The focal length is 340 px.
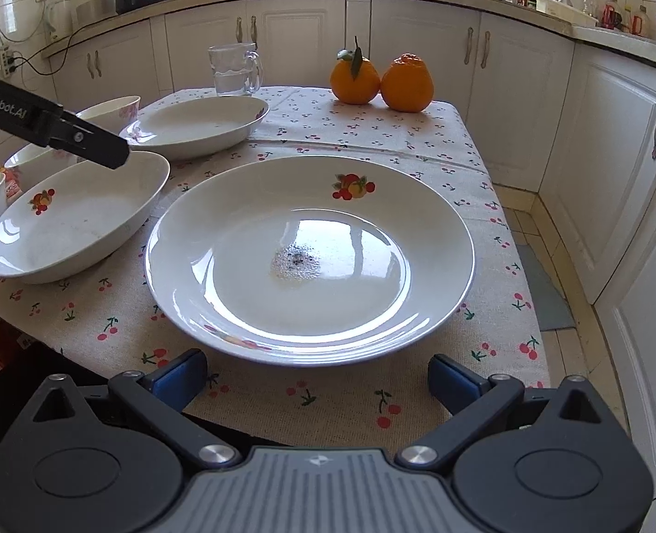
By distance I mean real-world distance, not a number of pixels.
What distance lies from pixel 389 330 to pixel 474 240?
11.8 centimetres

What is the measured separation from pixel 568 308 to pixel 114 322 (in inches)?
45.34

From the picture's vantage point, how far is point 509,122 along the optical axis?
42.54 inches

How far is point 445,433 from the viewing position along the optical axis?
0.208 feet

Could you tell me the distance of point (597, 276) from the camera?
0.76 meters

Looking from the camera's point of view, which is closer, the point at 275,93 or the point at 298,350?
the point at 298,350

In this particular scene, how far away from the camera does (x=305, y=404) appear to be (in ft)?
0.46

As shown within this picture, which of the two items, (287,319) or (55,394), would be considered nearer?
(55,394)

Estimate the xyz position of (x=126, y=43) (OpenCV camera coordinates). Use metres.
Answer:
(-0.888, -1.005, 1.094)

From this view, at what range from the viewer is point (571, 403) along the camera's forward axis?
0.07 meters

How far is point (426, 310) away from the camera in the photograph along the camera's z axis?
0.518ft

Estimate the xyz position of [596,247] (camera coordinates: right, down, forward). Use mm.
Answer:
(780, -62, 773)

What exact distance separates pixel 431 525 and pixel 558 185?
1355 mm

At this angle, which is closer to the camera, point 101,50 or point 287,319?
point 287,319

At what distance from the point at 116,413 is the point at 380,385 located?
0.11m

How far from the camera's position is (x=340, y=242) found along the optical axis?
0.714 feet

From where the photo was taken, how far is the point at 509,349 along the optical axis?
0.16 metres

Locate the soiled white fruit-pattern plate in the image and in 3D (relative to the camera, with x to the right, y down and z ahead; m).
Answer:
[310, 259], at (-0.011, -0.004, 0.206)
